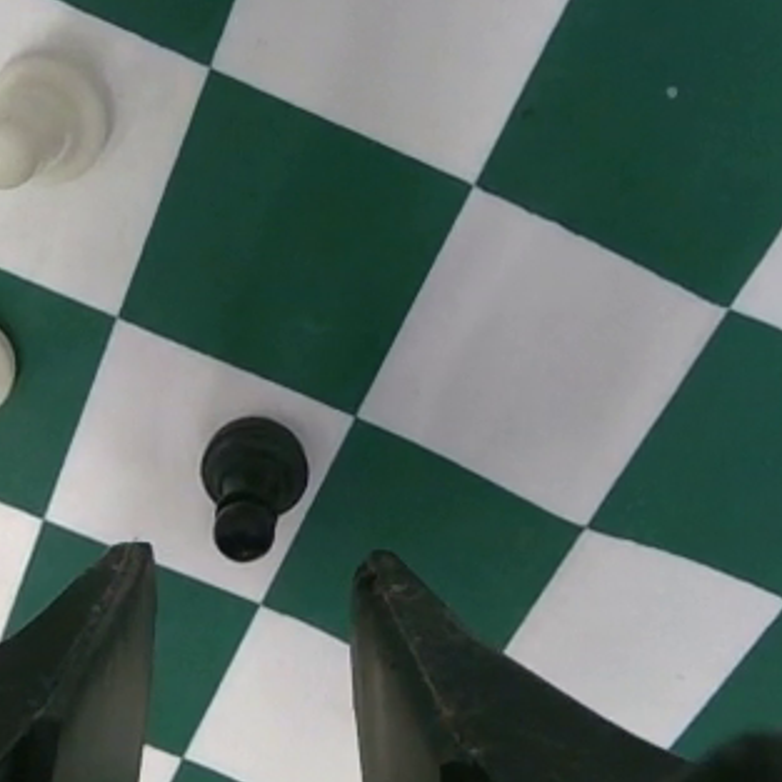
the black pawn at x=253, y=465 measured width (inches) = 0.6
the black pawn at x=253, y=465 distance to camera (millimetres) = 156
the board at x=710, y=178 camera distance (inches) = 5.4
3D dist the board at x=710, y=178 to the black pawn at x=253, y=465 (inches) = 2.8
